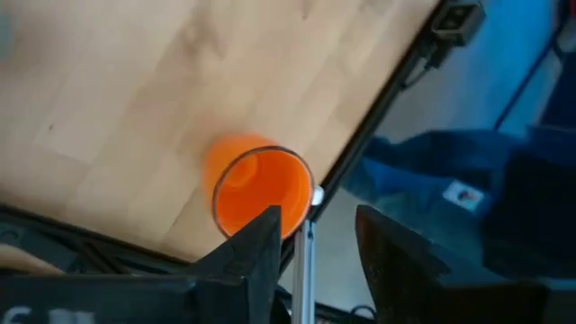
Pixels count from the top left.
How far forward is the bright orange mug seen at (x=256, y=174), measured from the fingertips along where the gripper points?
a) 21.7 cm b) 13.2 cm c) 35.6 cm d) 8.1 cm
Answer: a)
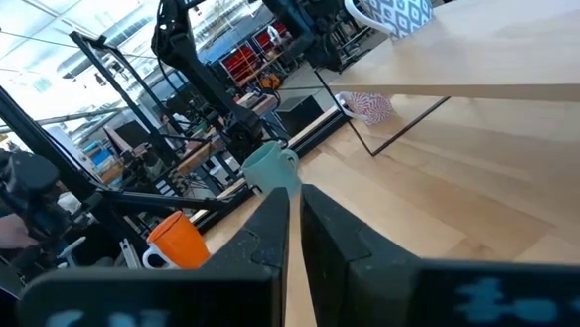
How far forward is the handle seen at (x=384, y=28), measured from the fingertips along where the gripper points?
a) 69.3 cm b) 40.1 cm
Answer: b)
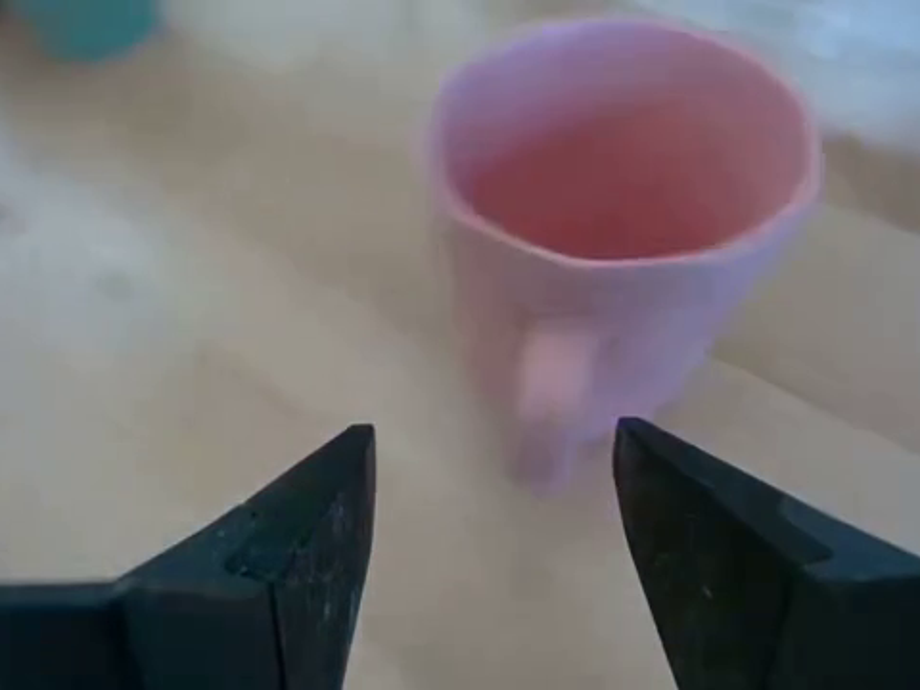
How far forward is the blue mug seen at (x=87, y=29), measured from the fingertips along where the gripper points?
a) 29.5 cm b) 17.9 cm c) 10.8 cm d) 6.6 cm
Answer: a)
